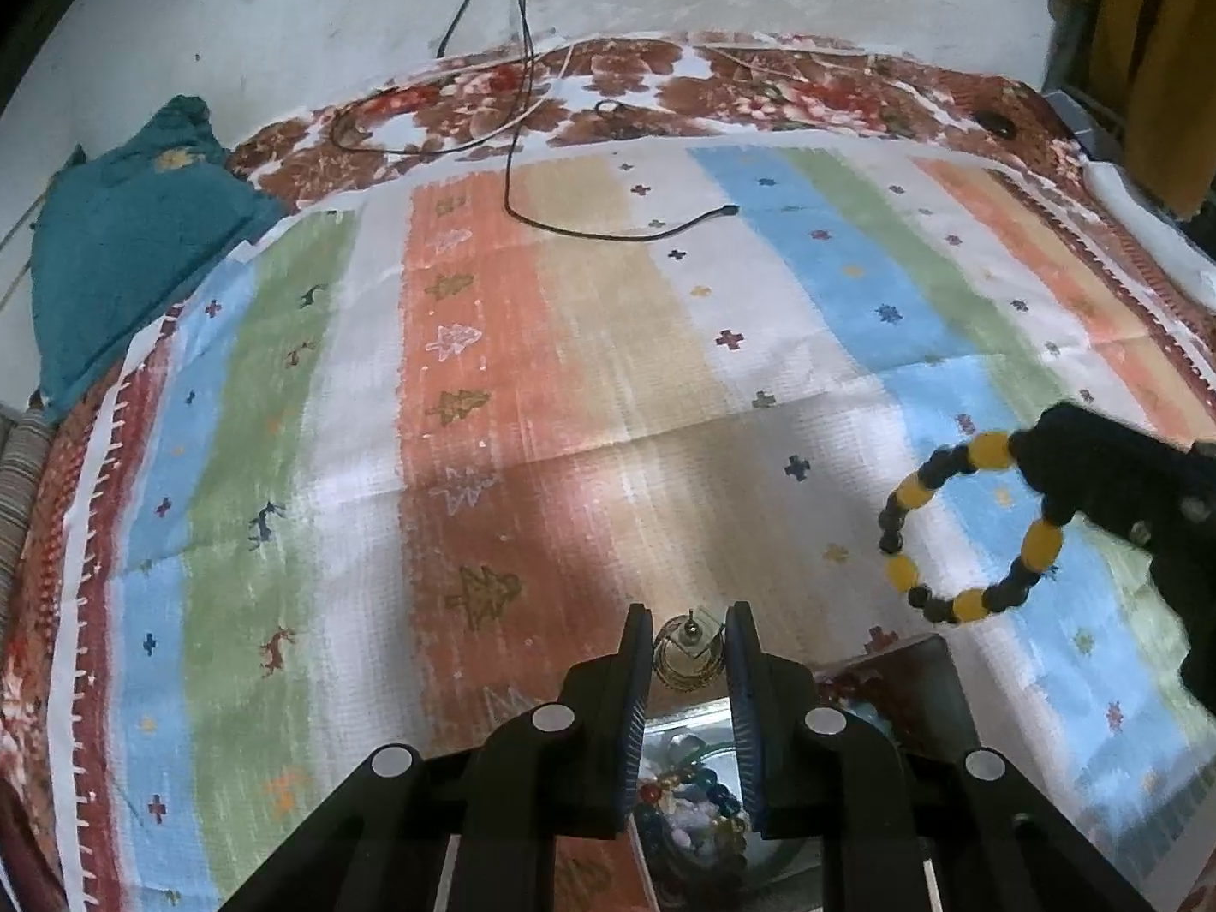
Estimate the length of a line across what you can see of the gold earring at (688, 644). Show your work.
Real size ≈ 1.9 cm
Edge pixels: (687, 693), (689, 612)
Size in the image = √((689 - 687)² + (693 - 612)²) = 81 px
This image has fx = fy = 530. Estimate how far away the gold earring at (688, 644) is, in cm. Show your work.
Distance = focal length × real size / size in the image = 530 × 1.9 / 81 = 12.4 cm
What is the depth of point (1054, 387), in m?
0.378
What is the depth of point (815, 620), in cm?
26.4
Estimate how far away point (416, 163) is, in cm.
48.3
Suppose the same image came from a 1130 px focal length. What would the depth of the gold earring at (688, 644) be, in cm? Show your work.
Distance = focal length × real size / size in the image = 1130 × 1.9 / 81 = 26.5 cm
